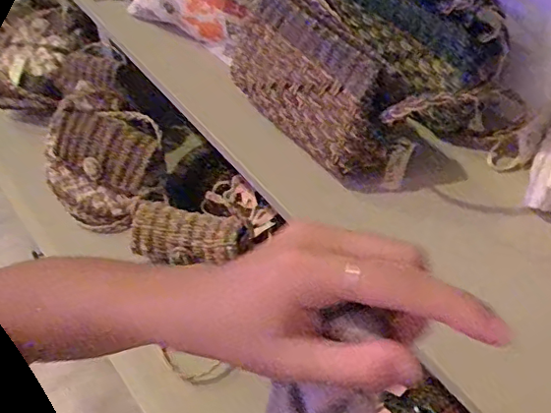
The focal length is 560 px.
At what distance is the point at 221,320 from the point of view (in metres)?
0.259

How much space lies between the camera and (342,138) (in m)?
0.548

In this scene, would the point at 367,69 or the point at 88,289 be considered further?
the point at 367,69

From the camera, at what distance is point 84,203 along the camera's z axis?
785mm

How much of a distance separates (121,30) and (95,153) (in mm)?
309

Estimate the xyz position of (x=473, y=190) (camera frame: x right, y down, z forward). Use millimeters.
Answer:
(203, -17, 579)

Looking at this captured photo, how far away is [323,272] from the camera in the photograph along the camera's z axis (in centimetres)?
22.8

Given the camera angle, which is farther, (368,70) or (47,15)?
(47,15)

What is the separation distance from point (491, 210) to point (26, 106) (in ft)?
2.399

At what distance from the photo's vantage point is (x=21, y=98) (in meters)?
0.894

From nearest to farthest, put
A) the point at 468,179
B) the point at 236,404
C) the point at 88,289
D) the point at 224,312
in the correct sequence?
the point at 224,312, the point at 88,289, the point at 468,179, the point at 236,404

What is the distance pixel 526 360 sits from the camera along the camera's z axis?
0.513 metres

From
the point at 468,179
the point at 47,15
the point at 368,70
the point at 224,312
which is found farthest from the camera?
the point at 47,15

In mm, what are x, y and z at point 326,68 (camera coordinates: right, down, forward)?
(48, -132, 540)

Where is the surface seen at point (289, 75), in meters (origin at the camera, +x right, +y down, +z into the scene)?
(0.014, -0.132, 0.567)

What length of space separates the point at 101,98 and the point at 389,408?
0.556 meters

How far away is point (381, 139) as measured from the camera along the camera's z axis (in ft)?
1.803

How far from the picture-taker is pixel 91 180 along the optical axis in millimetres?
749

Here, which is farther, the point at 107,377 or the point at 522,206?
the point at 107,377

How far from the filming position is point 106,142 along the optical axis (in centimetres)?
69.4

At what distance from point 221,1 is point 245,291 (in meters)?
0.531

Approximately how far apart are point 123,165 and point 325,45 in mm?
310

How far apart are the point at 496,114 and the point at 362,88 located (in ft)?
0.579
